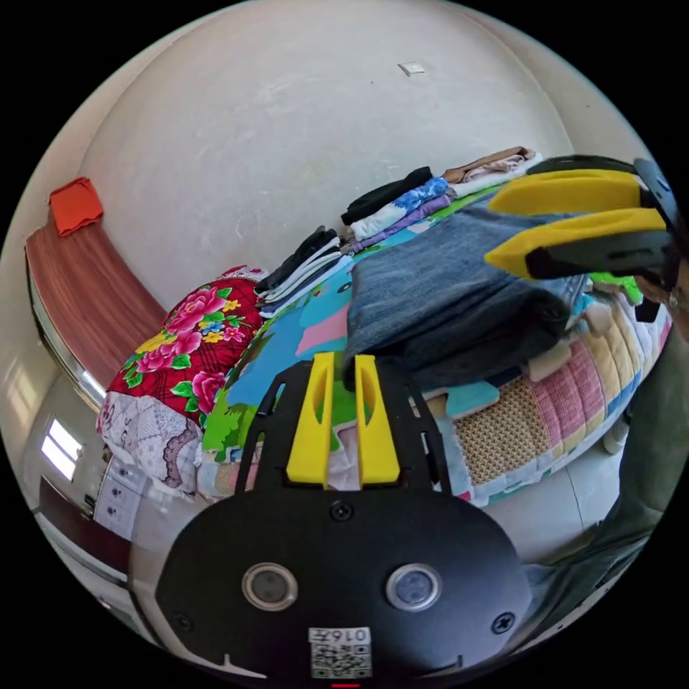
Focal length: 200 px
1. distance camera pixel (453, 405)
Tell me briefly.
180 millimeters, roughly.
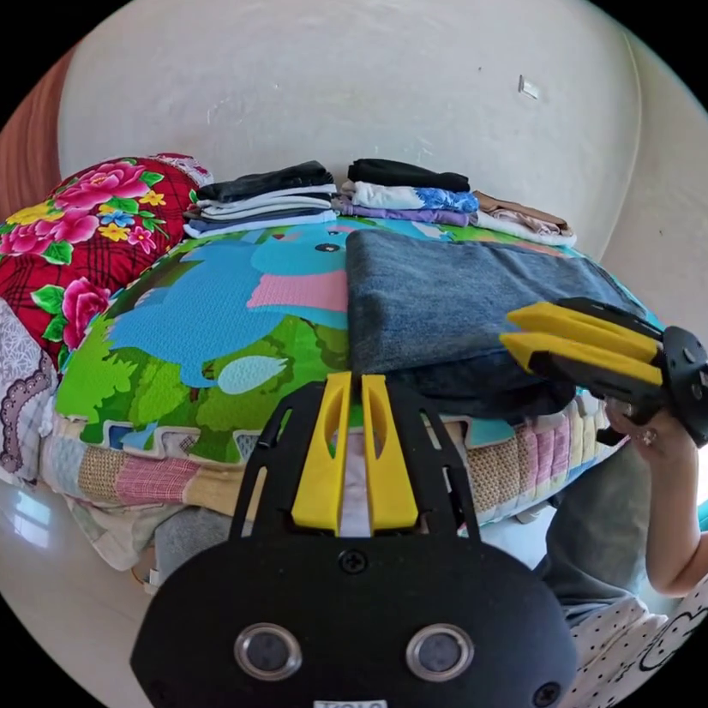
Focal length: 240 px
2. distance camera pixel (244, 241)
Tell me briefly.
568 millimeters, roughly.
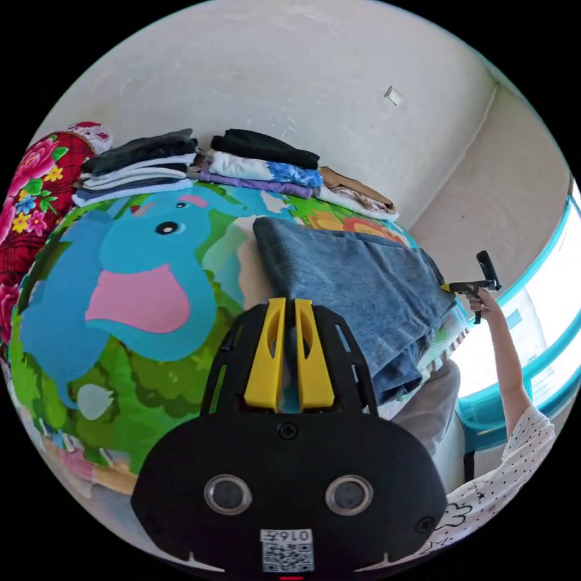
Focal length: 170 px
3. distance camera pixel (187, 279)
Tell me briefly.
270 millimeters, roughly.
